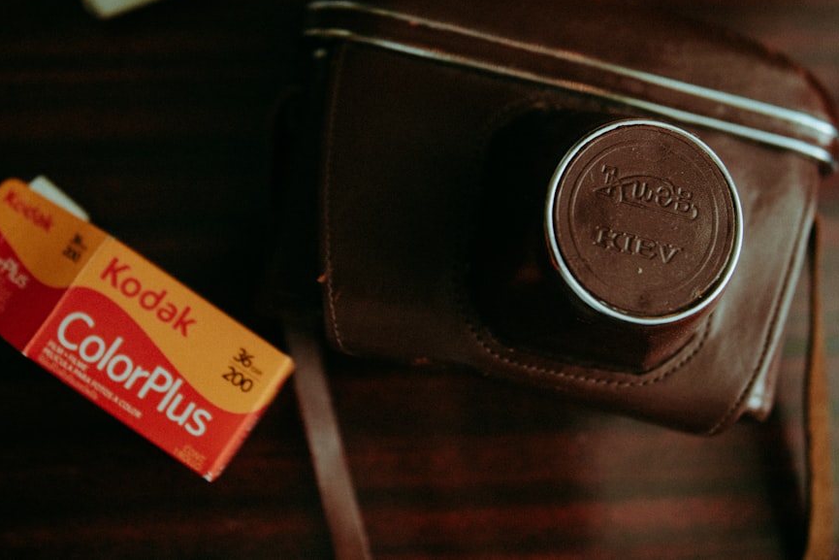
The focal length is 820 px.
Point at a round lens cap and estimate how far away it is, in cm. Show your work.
Position in the image: (644, 221)
Edge pixels: (599, 128), (689, 314)
Size in the image = sqrt((689 - 599)^2 + (314 - 128)^2) = 207 px
Actual size ≈ 4.7 cm
Depth = focal length * actual size / size in the image = 820 * 4.7 / 207 = 18.6 cm
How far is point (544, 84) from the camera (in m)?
0.227
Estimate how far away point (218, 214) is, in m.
0.264
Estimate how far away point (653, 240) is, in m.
0.187
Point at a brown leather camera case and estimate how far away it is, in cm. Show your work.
Position in the image: (524, 87)
Edge pixels: (322, 91), (795, 278)
Size in the image = sqrt((795 - 322)^2 + (278 - 91)^2) = 509 px
Actual size ≈ 14.0 cm
Depth = focal length * actual size / size in the image = 820 * 14.0 / 509 = 22.6 cm
